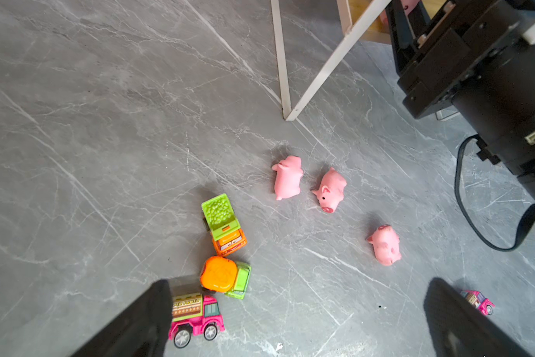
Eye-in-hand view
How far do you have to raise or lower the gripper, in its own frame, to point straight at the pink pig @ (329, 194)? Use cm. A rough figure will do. Down: 9 centimeters.
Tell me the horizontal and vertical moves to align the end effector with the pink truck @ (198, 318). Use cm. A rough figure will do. Left: 9 centimeters, down: 14 centimeters.
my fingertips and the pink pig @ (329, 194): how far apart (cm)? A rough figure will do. 21 centimeters.
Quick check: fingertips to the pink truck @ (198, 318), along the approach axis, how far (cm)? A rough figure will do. 8 centimeters.
